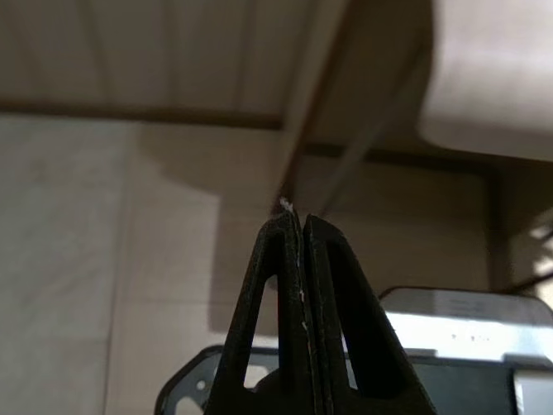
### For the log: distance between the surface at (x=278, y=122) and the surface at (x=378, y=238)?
around 12.5 inches

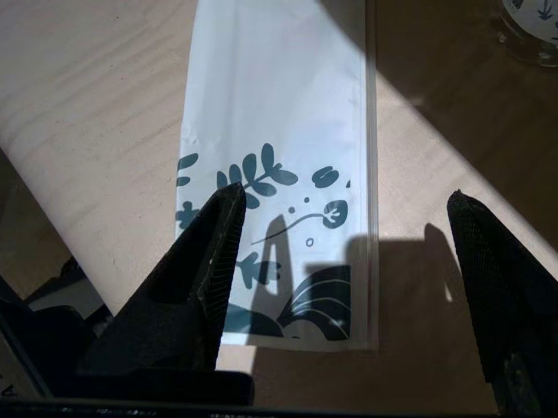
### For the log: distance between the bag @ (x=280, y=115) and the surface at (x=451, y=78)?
around 3.7 inches

